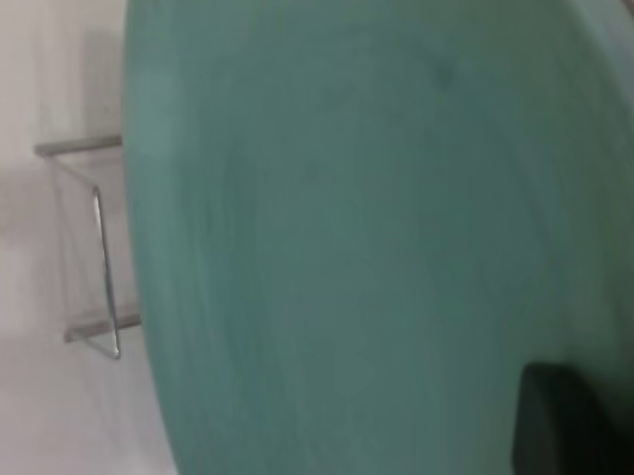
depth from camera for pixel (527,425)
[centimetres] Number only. 11.8
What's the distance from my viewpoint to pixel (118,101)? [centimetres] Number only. 35.7
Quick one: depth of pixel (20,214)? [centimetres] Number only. 34.0
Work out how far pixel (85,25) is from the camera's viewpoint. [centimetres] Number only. 34.8
